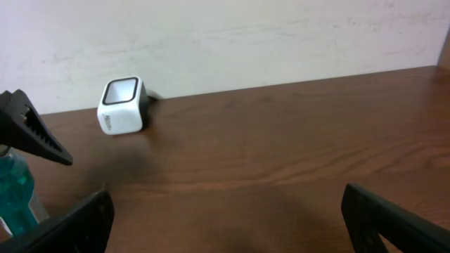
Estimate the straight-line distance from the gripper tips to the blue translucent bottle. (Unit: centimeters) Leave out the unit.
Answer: 23.1
